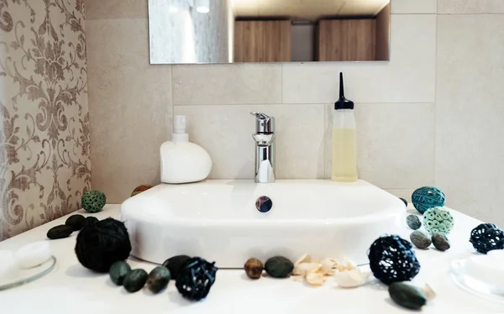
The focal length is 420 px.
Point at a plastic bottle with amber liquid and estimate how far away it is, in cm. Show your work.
Position in the image: (343, 139)
Edges: (342, 73), (345, 181)
Size in the image = sqrt((345 - 342)^2 + (181 - 73)^2) = 108 px
Actual size: about 22.7 cm
Distance from the camera = focal length * actual size / size in the image = 420 * 22.7 / 108 = 88.3 cm
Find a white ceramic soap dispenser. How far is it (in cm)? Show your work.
Position in the image: (183, 157)
Edges: (175, 117), (189, 181)
Size in the image = sqrt((189 - 175)^2 + (181 - 117)^2) = 66 px
Actual size: about 13.5 cm
Distance from the camera = focal length * actual size / size in the image = 420 * 13.5 / 66 = 85.9 cm
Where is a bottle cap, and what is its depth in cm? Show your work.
Position in the image: (342, 98)
Edges: (340, 72), (344, 108)
Size in the image = sqrt((344 - 340)^2 + (108 - 72)^2) = 36 px
Actual size: about 7.5 cm
Distance from the camera = focal length * actual size / size in the image = 420 * 7.5 / 36 = 87.5 cm
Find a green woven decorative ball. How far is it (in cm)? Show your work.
Position in the image: (427, 198)
Edges: (412, 201), (444, 196)
Size in the image = sqrt((444 - 412)^2 + (201 - 196)^2) = 32 px
Actual size: about 6.2 cm
Distance from the camera = focal length * actual size / size in the image = 420 * 6.2 / 32 = 81.4 cm
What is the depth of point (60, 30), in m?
0.837
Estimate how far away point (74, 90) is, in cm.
88.2
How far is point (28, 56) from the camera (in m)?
0.750
